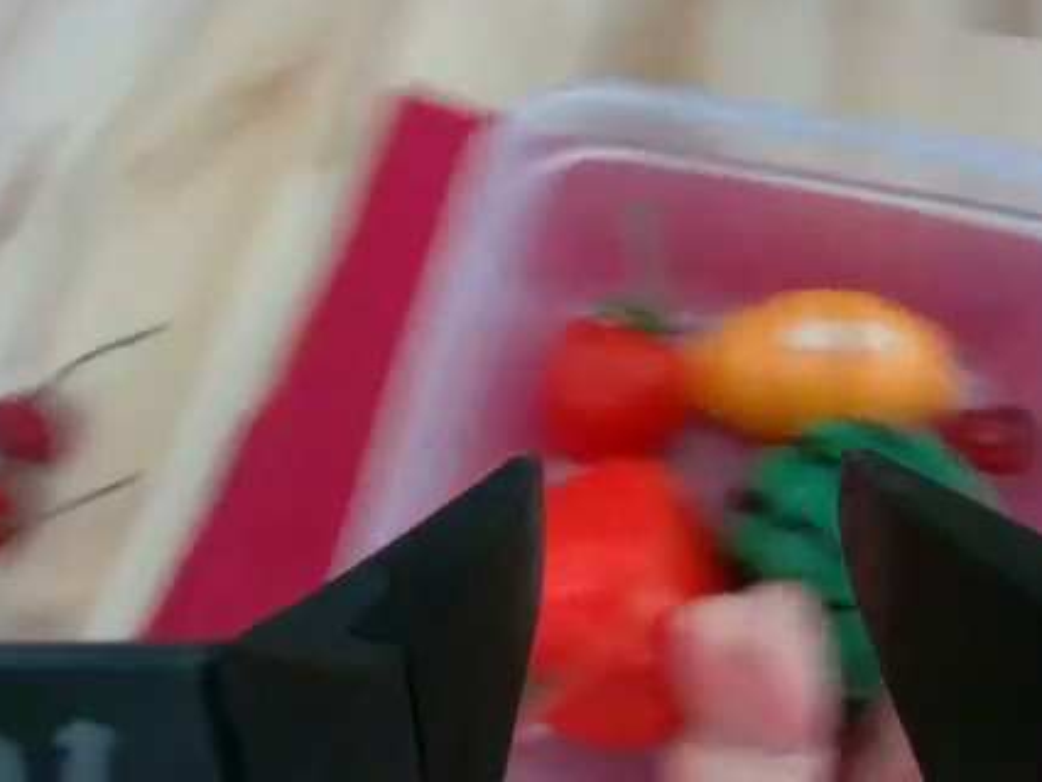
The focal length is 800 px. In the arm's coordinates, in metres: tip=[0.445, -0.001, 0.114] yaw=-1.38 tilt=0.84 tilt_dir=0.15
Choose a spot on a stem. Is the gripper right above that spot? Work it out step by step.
Stem: at (123, 341)
Where the gripper would land: (650, 578)
Gap right in the image ≈ -0.156 m
Gap up in the image ≈ 0.081 m
Image right, in the arm's axes = (cos(yaw), sin(yaw)) = (cos(-1.38), sin(-1.38)) = (0.190, -0.982)
Image up, in the arm's axes = (-sin(yaw), cos(yaw)) = (0.982, 0.190)
Move = gap right × image right + gap up × image up = -0.156 × (0.190, -0.982) + 0.081 × (0.982, 0.190) = (0.050, 0.169) m
Goal = tip + move = (0.445, -0.001) + (0.050, 0.169) = (0.495, 0.168) m
Distance to move = √(0.050² + 0.169²) = 0.176 m
Lined up (within 0.02 m)? 0.176 ≥ 0.02, so no
